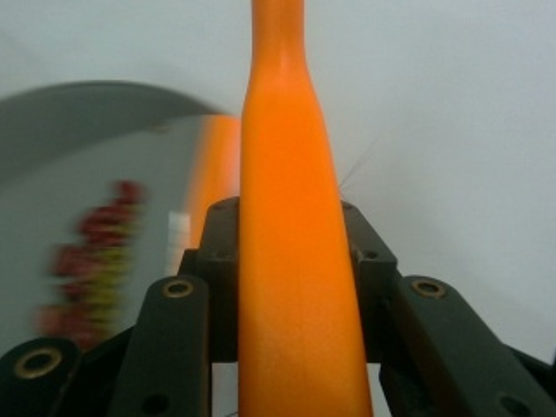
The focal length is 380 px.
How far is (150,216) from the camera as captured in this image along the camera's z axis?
0.545 feet

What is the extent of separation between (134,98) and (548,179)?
193 millimetres

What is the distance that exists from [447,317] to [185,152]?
147 millimetres

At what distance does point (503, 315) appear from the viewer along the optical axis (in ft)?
0.436

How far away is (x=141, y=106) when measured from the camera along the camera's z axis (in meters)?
0.200

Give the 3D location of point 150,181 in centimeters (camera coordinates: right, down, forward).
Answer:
(-6.1, -1.3, 17.7)

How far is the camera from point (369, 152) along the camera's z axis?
17.3cm

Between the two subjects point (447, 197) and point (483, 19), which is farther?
point (483, 19)

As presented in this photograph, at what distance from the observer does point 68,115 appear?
0.175 m

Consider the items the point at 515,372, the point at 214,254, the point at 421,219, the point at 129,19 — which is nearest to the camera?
the point at 515,372

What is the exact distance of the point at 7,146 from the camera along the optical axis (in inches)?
6.61

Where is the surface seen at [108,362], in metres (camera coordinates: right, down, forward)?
(-0.029, 0.027, 0.063)

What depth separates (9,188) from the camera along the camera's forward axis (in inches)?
7.21

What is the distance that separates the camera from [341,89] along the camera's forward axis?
195 millimetres

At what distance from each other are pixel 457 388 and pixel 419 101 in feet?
0.529

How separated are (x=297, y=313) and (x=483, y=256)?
10.2cm

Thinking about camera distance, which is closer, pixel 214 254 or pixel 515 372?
pixel 515 372

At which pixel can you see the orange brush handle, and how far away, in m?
[296, 261], 0.077 m
